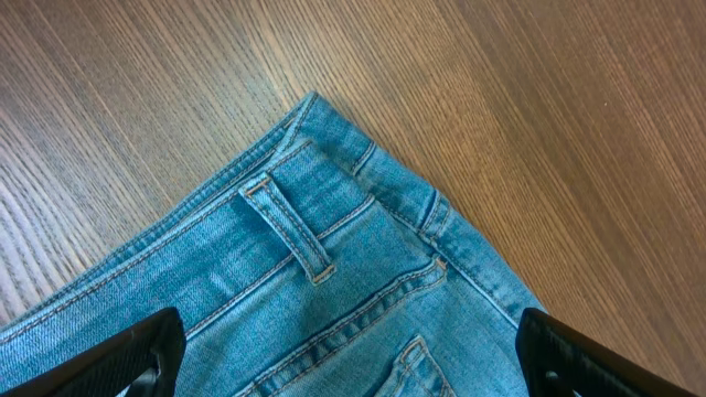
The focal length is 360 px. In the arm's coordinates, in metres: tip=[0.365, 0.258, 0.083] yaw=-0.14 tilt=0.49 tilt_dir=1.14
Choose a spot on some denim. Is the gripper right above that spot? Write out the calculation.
Denim: at (346, 296)
Where the gripper would land: (324, 264)
Error right in the picture ~ 0.010 m
Error up in the picture ~ -0.014 m
Picture right, in the arm's axes = (cos(yaw), sin(yaw)) = (cos(-0.14), sin(-0.14)) = (0.990, -0.140)
Picture up, in the arm's axes = (-sin(yaw), cos(yaw)) = (0.140, 0.990)
Move = error right * picture right + error up * picture up = 0.010 * (0.990, -0.140) + (-0.014) * (0.140, 0.990) = (0.008, -0.015) m
Target = tip + move = (0.365, 0.258) + (0.008, -0.015) = (0.373, 0.243) m
Distance to move = sqrt(0.008**2 + (-0.015)**2) = 0.017 m
Lined up (within 0.02 m)? 0.017 < 0.02, so yes
